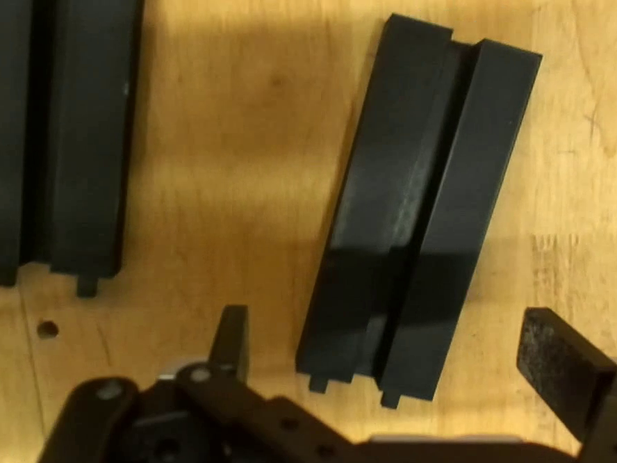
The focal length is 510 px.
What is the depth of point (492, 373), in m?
0.24
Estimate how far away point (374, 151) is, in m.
0.21
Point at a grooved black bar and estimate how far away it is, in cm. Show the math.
Pixel: (505, 70)
Edges: (408, 395), (510, 46)
Span in the image = √((510 − 408)² + (395 − 46)²) = 364 px
Real span ≈ 15.3 cm
Distance from the camera = focal length × real span ÷ span in the image = 510 × 15.3 ÷ 364 = 21.4 cm
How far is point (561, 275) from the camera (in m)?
0.24
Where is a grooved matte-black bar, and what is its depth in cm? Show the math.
Pixel: (449, 87)
Edges: (367, 374), (462, 44)
Span in the image = √((462 − 367)² + (374 − 44)²) = 343 px
Real span ≈ 14.9 cm
Distance from the camera = focal length × real span ÷ span in the image = 510 × 14.9 ÷ 343 = 22.2 cm
